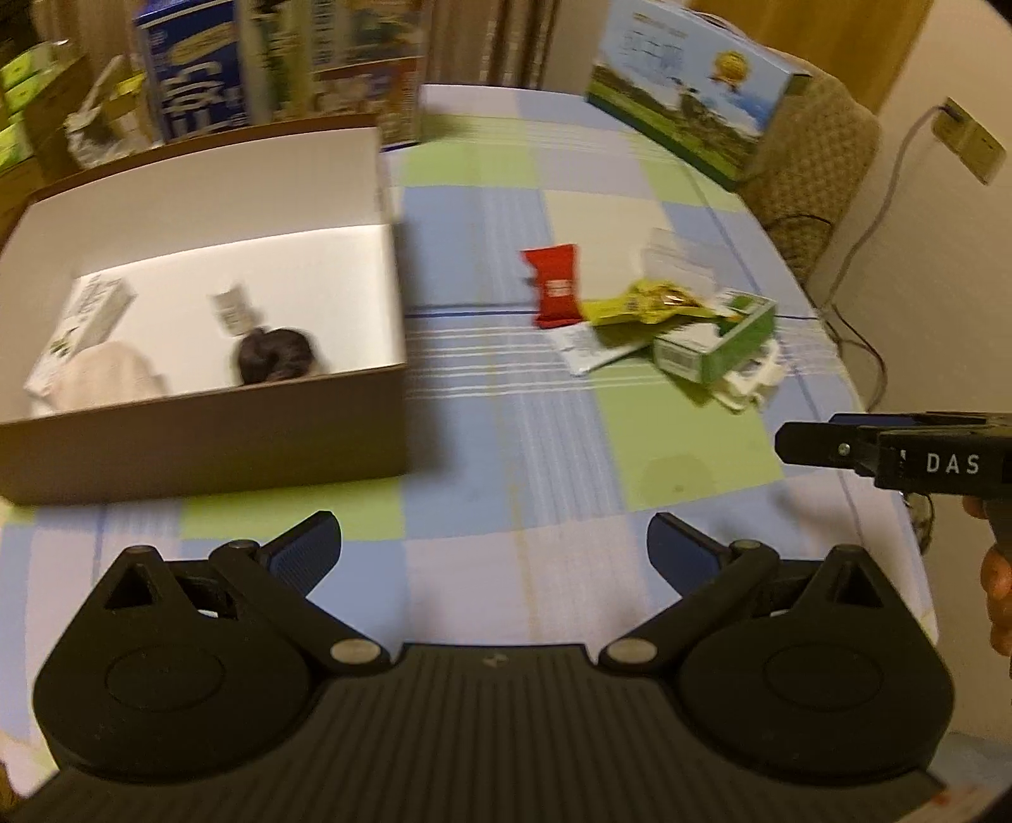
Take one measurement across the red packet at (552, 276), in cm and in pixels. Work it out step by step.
Real size ≈ 6.5 cm
Edges: (548, 247), (560, 326)
Size in pixels = sqrt((560 - 548)^2 + (326 - 247)^2) = 80 px
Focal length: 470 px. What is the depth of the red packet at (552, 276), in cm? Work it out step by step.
Depth = focal length * real size / size in pixels = 470 * 6.5 / 80 = 38.2 cm
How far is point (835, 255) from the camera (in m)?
0.810
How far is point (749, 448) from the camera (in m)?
0.336
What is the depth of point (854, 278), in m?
0.769
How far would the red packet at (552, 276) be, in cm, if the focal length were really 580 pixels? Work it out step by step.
Depth = focal length * real size / size in pixels = 580 * 6.5 / 80 = 47.1 cm
